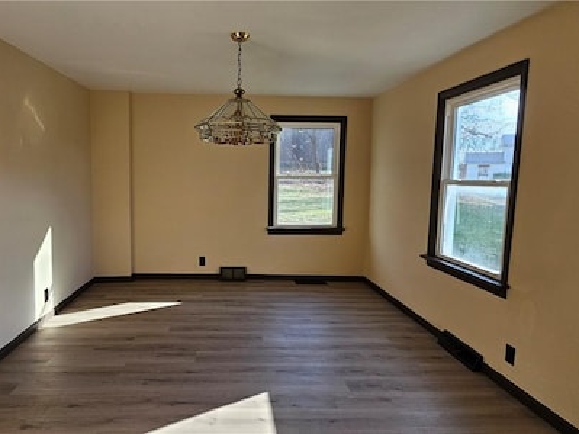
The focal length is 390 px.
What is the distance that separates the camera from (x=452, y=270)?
327cm

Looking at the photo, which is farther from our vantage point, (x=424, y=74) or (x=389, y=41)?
(x=424, y=74)

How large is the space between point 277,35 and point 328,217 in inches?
111

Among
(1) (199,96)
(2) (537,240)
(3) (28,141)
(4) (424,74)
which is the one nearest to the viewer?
(2) (537,240)

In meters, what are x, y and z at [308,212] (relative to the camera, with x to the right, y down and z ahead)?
(0.21, -0.06, 5.08)

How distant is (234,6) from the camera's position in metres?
2.15

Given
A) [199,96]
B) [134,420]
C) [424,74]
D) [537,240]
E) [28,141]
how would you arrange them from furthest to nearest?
[199,96], [424,74], [28,141], [537,240], [134,420]

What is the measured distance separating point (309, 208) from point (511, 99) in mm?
2677

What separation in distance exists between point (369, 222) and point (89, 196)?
3489 millimetres

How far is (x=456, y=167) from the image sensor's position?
11.1 ft

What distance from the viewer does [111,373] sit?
8.22ft

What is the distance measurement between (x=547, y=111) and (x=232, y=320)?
9.21ft

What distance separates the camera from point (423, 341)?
11.1 feet

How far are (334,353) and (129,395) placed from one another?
5.03ft

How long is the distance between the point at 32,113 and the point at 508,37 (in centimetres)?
355

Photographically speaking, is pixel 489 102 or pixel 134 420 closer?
pixel 134 420

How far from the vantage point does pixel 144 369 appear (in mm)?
2597

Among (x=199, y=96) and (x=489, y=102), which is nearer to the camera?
(x=489, y=102)

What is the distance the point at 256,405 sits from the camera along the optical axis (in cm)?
229

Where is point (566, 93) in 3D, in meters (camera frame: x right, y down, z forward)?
(1.44, -0.65, 2.25)

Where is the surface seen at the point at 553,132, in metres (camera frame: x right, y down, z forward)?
(1.43, -0.46, 2.33)

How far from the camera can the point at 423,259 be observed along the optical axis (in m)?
3.77

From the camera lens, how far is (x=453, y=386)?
2.68 metres
